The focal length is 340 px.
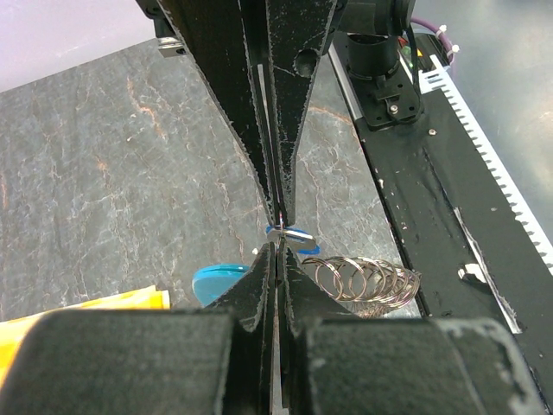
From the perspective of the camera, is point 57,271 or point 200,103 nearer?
point 57,271

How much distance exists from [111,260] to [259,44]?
402 millimetres

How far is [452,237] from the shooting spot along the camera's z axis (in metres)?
0.338

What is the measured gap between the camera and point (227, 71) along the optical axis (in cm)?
10.4

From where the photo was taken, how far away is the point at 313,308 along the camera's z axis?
81mm

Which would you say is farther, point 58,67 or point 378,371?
point 58,67

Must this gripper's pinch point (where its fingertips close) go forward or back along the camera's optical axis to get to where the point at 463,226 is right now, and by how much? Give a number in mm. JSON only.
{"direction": "forward", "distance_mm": 189}

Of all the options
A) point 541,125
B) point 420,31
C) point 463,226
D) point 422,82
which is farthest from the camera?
point 420,31

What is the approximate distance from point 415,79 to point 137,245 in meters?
0.396

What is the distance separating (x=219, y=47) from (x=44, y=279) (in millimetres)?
467

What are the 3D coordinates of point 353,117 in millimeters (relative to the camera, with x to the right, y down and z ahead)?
(93, -117, 433)

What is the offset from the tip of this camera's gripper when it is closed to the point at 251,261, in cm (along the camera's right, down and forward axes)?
(-3.1, 4.0, 22.9)

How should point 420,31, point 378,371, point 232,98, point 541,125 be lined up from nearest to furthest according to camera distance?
point 378,371
point 232,98
point 541,125
point 420,31

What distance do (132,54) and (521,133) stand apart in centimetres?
62.2

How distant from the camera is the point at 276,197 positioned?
147 millimetres

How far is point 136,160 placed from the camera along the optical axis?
490 mm

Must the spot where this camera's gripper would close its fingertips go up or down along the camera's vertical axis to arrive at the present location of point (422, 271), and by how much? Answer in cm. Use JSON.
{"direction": "down", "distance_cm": 4.4}

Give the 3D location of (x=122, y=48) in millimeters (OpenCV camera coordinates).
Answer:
(-301, -302, 635)

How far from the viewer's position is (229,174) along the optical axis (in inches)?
17.32

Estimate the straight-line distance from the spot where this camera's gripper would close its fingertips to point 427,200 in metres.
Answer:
0.265

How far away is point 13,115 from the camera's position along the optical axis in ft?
2.025

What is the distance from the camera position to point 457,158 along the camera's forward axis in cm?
37.1

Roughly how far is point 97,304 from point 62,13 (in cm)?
54.0

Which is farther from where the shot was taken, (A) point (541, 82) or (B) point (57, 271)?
(B) point (57, 271)

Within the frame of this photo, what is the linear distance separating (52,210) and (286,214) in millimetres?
477

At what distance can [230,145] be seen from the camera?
18.15 inches

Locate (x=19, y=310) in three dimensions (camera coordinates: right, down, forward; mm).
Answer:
(-331, 129, 423)
